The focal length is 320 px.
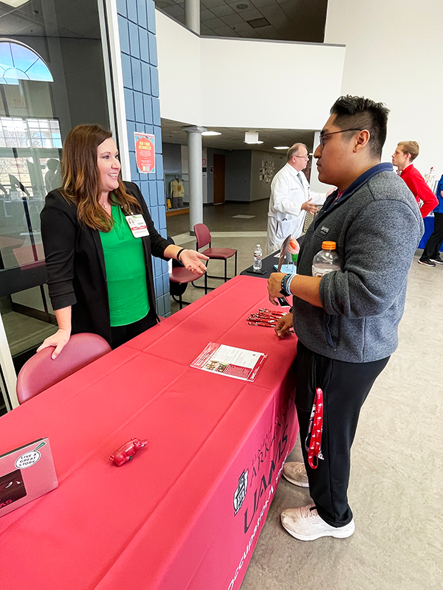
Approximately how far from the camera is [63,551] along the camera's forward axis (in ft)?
2.03

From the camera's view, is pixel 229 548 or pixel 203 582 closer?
pixel 203 582

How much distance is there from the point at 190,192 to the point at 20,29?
528 cm

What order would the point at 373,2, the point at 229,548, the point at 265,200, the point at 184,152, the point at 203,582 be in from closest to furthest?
1. the point at 203,582
2. the point at 229,548
3. the point at 373,2
4. the point at 184,152
5. the point at 265,200

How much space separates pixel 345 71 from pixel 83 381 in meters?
7.74

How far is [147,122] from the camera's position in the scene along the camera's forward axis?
2621mm

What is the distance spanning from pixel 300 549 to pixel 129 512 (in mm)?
989

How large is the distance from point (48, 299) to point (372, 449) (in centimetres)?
272

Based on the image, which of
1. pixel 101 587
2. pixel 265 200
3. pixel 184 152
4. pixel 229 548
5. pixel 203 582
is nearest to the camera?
pixel 101 587

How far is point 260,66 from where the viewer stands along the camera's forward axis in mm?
6402

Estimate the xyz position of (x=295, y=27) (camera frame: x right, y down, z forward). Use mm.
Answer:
(1939, -6994, 8492)

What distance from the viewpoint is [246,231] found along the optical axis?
331 inches

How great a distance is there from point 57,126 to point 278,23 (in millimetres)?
8191

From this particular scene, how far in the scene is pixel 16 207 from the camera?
2359 millimetres

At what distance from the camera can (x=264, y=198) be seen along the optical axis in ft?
55.7

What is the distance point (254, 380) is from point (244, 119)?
6.99m

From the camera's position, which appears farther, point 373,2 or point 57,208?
point 373,2

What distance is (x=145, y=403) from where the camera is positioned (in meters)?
1.02

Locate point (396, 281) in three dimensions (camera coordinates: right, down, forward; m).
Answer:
(0.43, -0.03, 0.80)

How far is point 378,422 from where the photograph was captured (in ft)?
6.72

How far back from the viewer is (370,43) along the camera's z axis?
6.19 meters

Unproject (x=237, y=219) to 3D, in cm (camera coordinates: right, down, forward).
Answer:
(51, -242, 1039)

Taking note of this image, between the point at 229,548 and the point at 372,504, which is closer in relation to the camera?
the point at 229,548
